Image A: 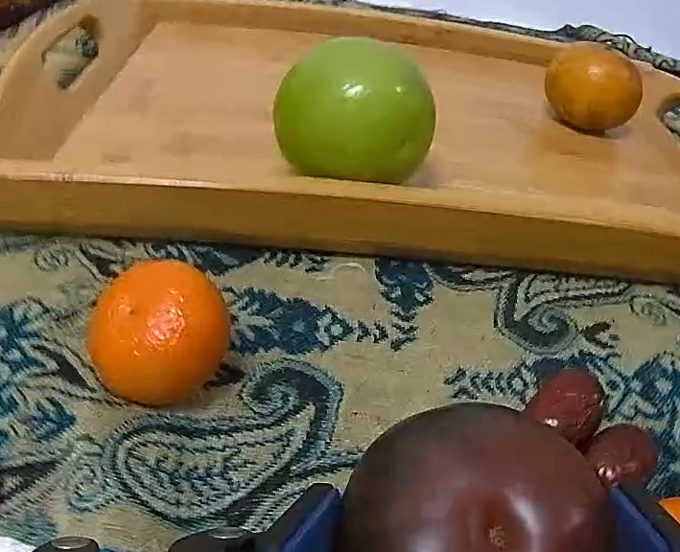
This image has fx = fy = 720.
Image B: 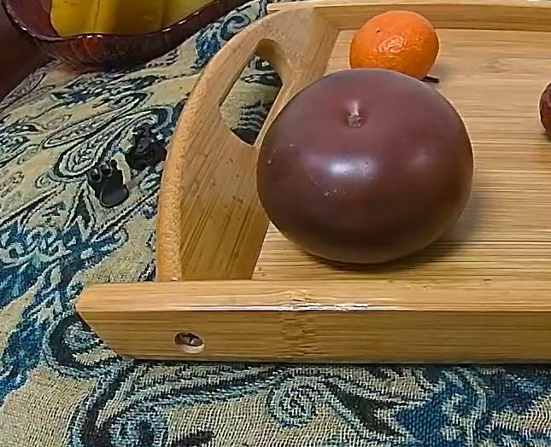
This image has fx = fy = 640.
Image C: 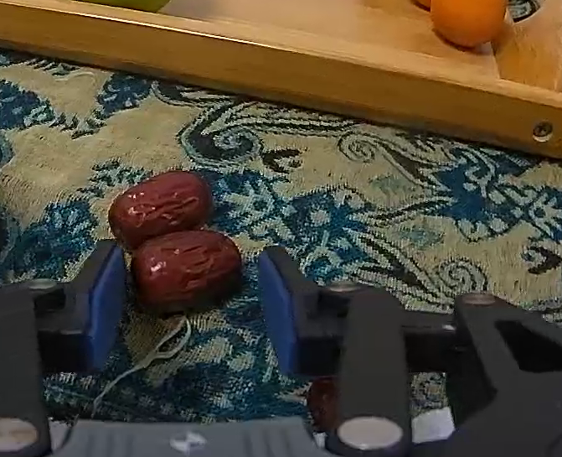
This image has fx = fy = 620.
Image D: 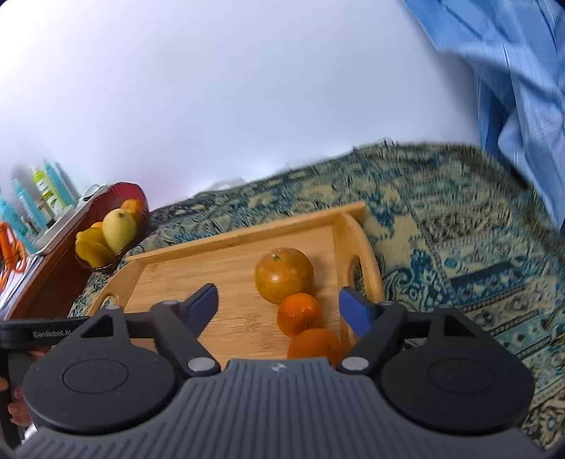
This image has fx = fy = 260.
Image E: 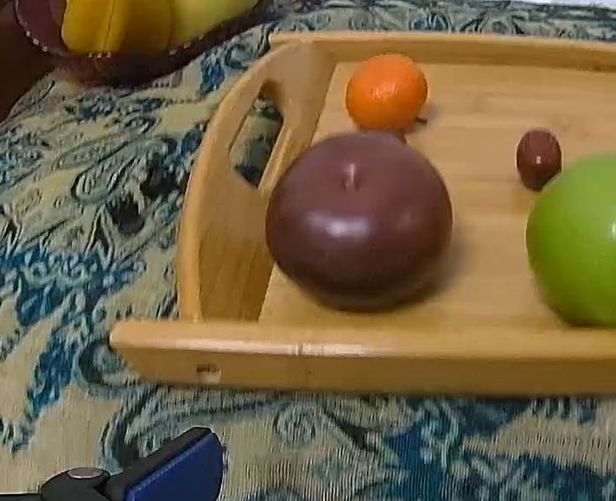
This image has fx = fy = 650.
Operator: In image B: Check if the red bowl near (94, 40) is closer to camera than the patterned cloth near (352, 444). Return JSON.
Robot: {"value": false}
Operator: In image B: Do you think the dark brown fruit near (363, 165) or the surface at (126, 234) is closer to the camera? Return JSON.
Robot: {"value": "dark brown fruit near (363, 165)"}
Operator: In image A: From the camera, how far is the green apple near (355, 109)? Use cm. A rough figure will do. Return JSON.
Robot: {"value_cm": 24}
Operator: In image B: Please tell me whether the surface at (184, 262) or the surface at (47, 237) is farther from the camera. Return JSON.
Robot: {"value": "surface at (47, 237)"}
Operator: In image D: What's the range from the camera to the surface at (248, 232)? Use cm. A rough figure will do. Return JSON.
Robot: {"value_cm": 33}
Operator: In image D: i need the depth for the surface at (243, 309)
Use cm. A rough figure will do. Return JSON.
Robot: {"value_cm": 26}
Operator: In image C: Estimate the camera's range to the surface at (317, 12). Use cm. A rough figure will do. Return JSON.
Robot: {"value_cm": 30}
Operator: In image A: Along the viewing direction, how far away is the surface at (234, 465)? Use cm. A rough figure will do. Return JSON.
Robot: {"value_cm": 19}
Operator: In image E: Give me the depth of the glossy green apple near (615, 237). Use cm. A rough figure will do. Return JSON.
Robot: {"value_cm": 17}
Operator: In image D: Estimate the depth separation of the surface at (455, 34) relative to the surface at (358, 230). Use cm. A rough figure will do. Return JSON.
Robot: {"value_cm": 5}
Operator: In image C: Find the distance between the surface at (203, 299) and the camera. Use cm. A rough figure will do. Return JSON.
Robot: {"value_cm": 17}
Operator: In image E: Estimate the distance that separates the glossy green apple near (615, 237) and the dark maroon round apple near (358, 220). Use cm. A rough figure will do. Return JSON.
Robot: {"value_cm": 8}
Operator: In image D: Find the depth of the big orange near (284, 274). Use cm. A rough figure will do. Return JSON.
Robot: {"value_cm": 22}
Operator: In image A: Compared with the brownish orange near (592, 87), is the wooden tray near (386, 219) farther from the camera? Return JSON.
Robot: {"value": false}
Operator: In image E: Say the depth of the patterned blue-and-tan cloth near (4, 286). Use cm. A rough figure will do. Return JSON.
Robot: {"value_cm": 28}
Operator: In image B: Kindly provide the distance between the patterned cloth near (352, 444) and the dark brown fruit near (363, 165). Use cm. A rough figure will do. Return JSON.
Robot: {"value_cm": 7}
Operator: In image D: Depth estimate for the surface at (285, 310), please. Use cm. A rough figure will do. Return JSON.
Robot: {"value_cm": 20}
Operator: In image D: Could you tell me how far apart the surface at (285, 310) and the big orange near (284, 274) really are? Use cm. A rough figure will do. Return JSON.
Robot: {"value_cm": 3}
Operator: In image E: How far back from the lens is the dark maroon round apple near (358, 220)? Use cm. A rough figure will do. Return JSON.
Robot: {"value_cm": 21}
